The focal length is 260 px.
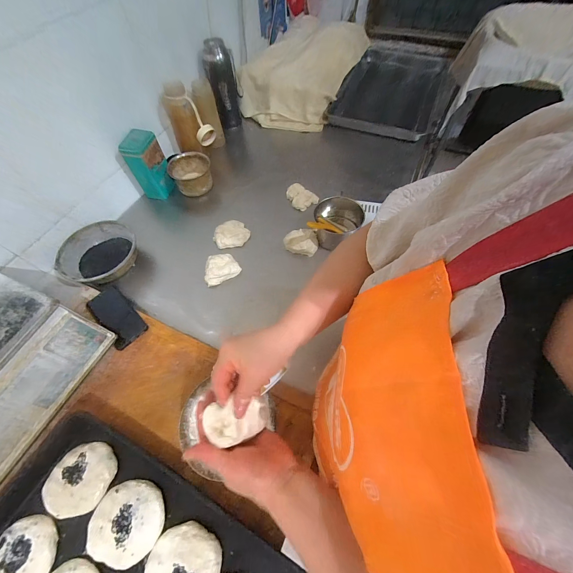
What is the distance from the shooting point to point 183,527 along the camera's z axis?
0.401 metres

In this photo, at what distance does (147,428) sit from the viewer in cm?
48.9

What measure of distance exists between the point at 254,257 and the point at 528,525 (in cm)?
66.8

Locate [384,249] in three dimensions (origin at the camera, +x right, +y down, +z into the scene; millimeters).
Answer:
(122, -45, 326)

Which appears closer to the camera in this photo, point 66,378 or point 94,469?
point 94,469

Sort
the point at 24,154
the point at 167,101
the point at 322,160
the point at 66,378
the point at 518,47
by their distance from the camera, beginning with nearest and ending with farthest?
the point at 66,378
the point at 24,154
the point at 167,101
the point at 322,160
the point at 518,47

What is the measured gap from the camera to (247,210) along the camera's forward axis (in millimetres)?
831

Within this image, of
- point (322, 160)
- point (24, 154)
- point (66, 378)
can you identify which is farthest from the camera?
point (322, 160)

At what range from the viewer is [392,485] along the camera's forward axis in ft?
0.654

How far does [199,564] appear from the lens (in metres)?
0.372

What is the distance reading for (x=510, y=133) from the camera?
0.219 m

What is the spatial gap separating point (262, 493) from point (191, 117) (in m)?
0.883

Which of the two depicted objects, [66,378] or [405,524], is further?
[66,378]

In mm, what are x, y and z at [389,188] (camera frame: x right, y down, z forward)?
(323, -305, 819)

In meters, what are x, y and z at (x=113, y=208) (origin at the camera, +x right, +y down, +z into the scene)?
(-0.507, -0.229, 0.766)

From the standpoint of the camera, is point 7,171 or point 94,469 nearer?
point 94,469

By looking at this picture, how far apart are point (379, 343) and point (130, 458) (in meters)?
0.488

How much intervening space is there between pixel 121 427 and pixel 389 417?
1.664ft

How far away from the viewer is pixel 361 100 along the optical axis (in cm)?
102.9

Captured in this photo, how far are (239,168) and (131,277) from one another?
1.562 ft

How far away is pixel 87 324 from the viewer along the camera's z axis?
0.535m

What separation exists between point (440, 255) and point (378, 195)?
62.7cm

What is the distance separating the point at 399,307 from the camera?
25.2 centimetres
